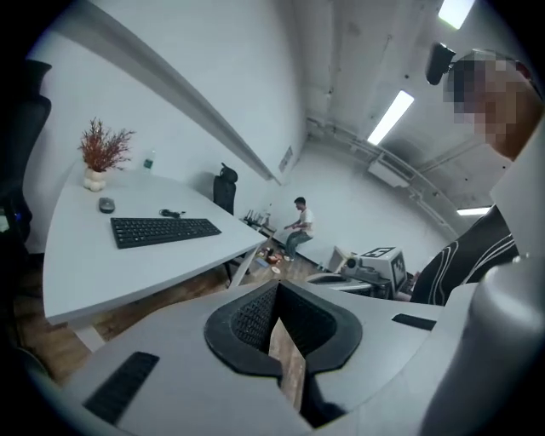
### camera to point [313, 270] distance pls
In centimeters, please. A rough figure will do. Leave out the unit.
288

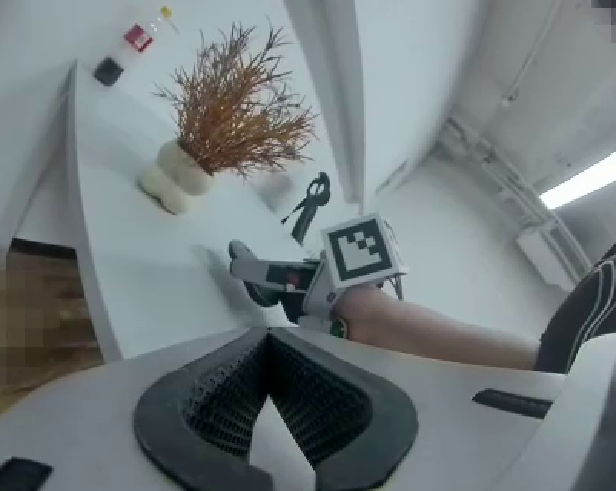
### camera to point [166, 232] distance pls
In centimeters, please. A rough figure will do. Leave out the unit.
25

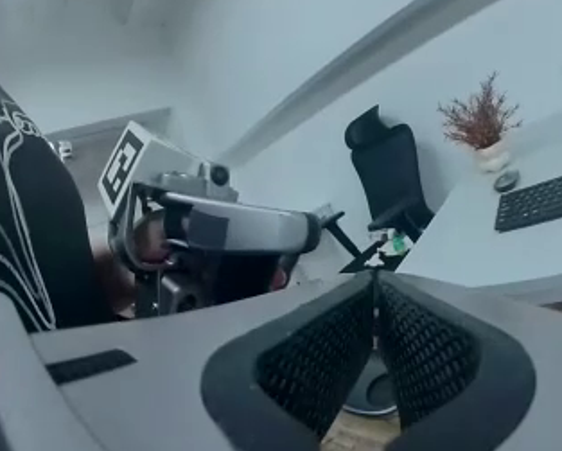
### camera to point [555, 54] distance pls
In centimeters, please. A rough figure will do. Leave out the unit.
55

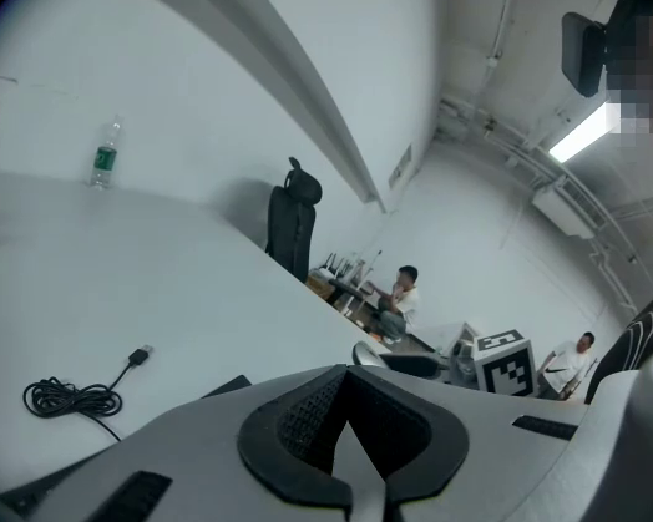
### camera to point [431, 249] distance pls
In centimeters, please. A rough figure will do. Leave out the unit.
258

